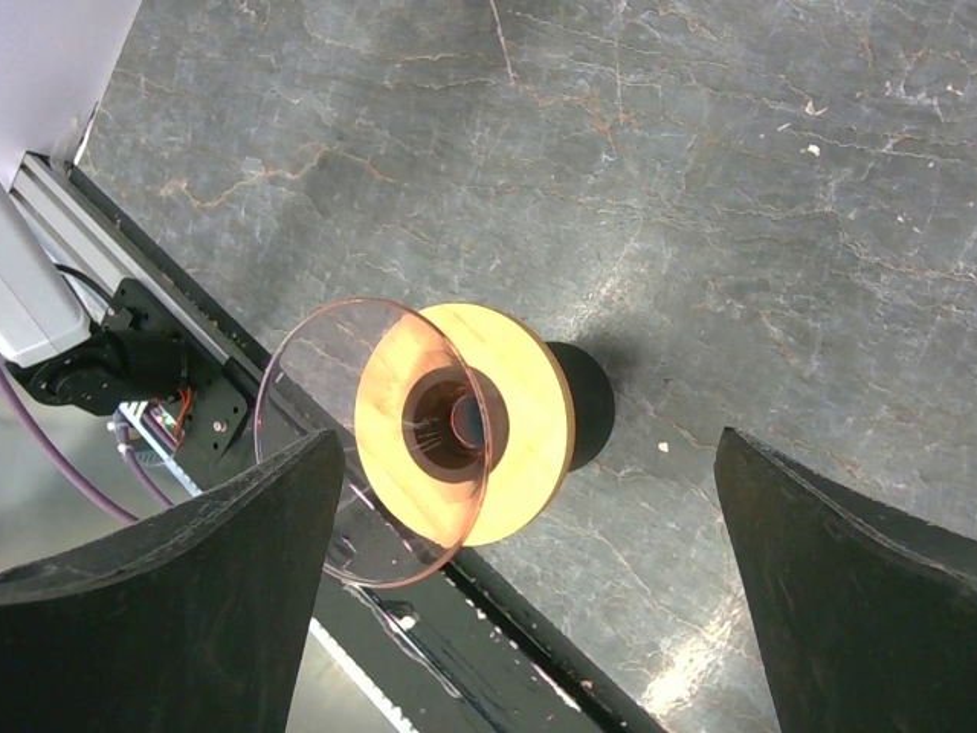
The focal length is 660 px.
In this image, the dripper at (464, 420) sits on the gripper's left.
